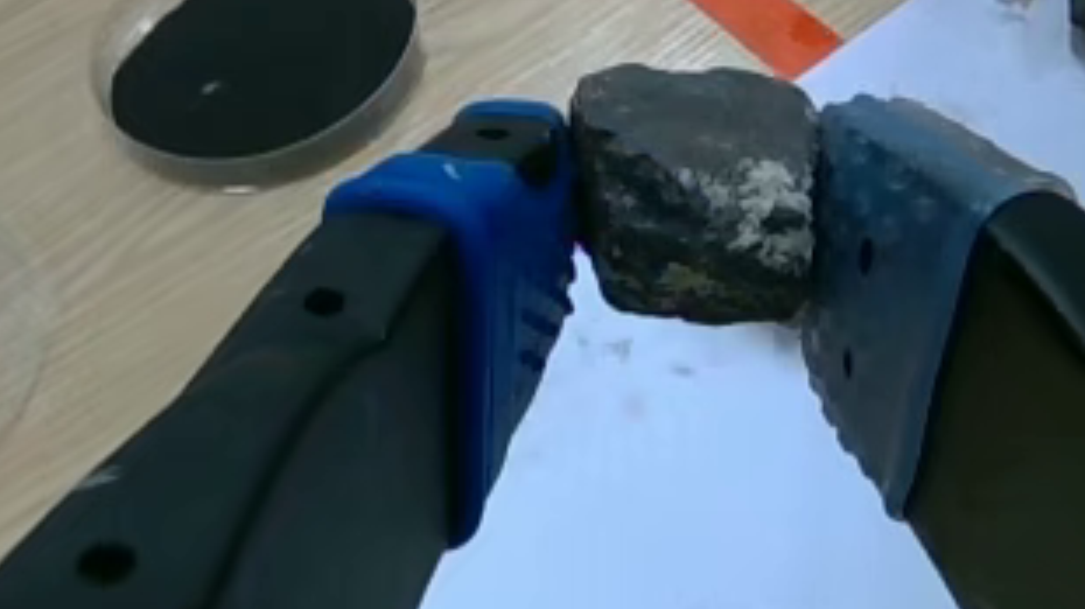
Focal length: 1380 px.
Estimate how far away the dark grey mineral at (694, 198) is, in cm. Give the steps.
Actual span ≈ 2.6 cm
Edge pixels: (694, 71), (694, 320)
Apparent span = 320 − 71 = 249 px
Distance from the camera = focal length × actual span / apparent span = 1380 × 2.6 / 249 = 14.4 cm
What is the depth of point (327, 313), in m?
0.105
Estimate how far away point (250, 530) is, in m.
0.080
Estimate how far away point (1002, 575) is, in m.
0.111
